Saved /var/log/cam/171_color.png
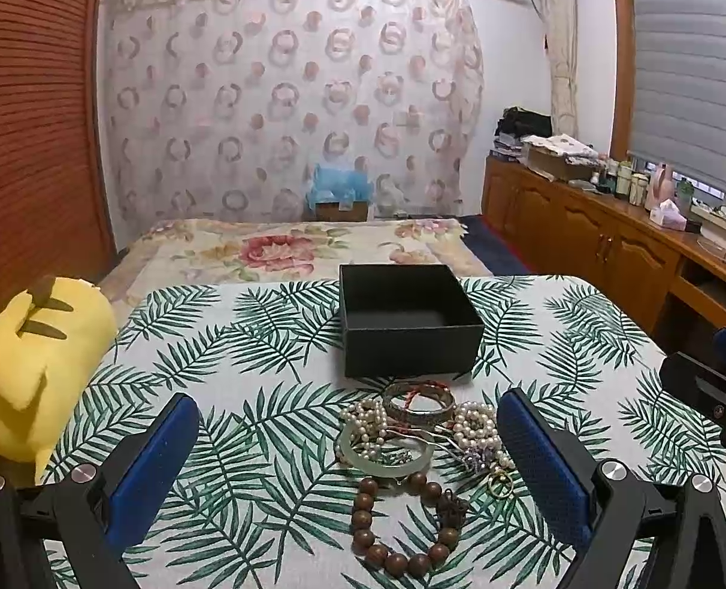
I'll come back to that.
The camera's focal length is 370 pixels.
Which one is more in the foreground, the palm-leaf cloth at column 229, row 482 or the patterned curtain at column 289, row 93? The palm-leaf cloth.
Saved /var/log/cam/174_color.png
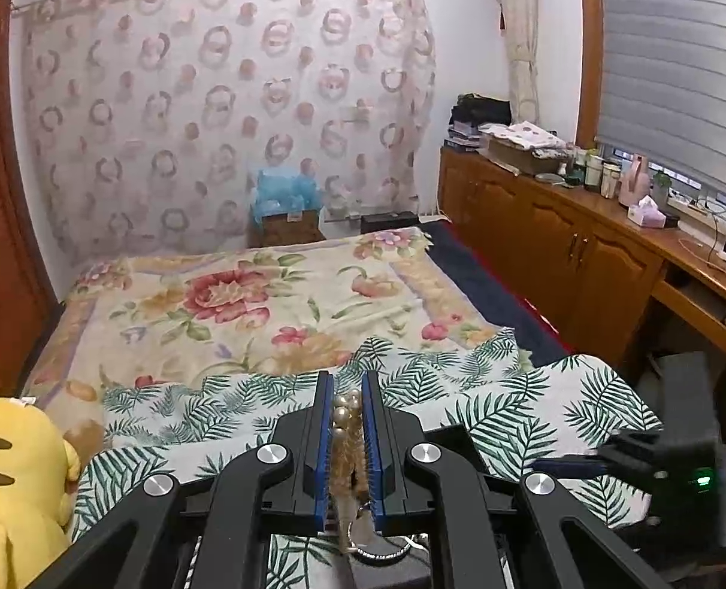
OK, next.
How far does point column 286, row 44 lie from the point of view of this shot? 1.56 m.
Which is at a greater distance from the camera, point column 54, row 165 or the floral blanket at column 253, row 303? Point column 54, row 165.
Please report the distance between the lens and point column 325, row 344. 0.90 m.
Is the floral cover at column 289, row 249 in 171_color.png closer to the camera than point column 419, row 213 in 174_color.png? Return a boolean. True
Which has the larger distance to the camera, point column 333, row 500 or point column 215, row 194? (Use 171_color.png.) Point column 215, row 194.
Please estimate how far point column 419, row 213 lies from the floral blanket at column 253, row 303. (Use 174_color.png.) 1.50 m.
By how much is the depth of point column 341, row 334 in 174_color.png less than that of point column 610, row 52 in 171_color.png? 0.44 m.
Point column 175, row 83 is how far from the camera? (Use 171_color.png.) 1.66 m.
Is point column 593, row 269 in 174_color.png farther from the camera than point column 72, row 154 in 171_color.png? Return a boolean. True
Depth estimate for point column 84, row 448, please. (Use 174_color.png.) 0.51 m.
